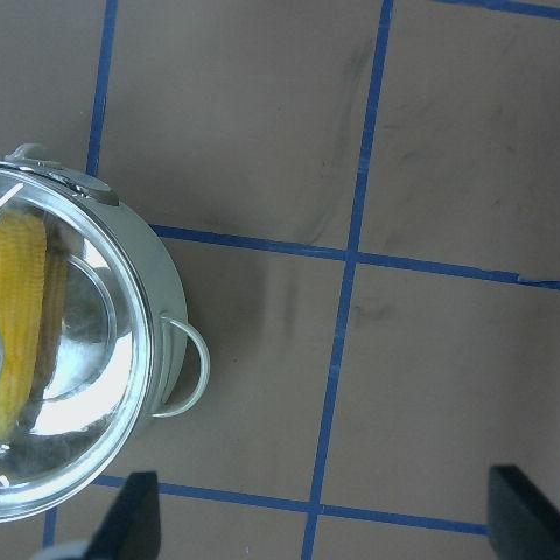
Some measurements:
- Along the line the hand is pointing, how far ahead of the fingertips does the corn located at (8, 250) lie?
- 24.0 cm.
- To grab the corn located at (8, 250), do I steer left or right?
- Left.
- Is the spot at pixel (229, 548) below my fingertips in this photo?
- Yes.
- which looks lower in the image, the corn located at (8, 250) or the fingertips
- The fingertips.
